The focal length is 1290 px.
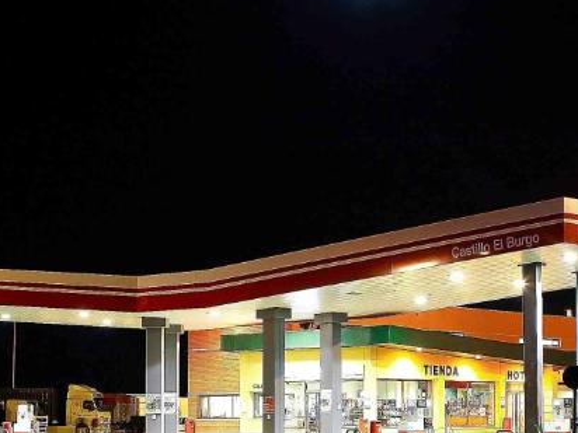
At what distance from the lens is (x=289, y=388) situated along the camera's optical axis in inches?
2255

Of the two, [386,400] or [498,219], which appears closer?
[498,219]

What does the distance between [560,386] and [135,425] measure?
20539 mm

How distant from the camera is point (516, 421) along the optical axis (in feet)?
192

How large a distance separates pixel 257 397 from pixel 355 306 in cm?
1263

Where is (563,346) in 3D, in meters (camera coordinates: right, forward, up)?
(14.64, 69.92, -6.99)

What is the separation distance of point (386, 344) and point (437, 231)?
1565cm

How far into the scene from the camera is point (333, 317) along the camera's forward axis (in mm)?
46152

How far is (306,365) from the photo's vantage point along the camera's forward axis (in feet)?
184

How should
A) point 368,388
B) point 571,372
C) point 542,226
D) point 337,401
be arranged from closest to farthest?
point 571,372 → point 542,226 → point 337,401 → point 368,388

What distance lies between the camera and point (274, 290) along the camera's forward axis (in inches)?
1620

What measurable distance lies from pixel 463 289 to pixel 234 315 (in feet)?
35.2

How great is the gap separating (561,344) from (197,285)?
3043 centimetres

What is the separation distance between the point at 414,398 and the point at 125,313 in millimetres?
13714

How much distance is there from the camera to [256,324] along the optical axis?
5905 centimetres

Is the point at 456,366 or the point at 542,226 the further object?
the point at 456,366

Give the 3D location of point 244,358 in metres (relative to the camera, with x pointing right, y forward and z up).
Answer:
(-2.03, 59.18, -6.51)

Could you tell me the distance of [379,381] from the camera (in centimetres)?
5290

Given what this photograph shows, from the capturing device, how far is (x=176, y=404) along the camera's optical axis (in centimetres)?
4825

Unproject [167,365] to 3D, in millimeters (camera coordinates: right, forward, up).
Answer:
(-4753, 50368, -5831)

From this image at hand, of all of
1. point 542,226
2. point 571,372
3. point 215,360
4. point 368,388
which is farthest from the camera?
point 215,360

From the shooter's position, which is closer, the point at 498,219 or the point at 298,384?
the point at 498,219

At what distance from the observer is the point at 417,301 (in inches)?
1847
